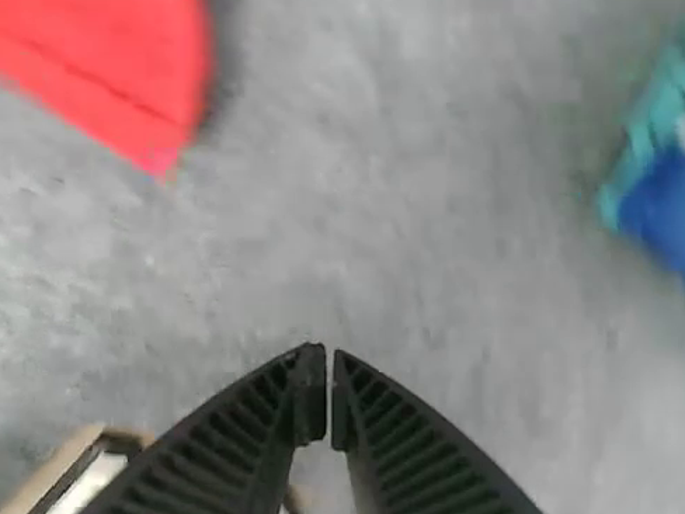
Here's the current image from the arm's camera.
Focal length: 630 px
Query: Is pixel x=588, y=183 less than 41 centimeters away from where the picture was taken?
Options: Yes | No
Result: Yes
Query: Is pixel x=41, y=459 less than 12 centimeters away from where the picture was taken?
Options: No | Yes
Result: No
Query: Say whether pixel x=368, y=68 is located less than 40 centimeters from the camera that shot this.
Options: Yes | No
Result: Yes
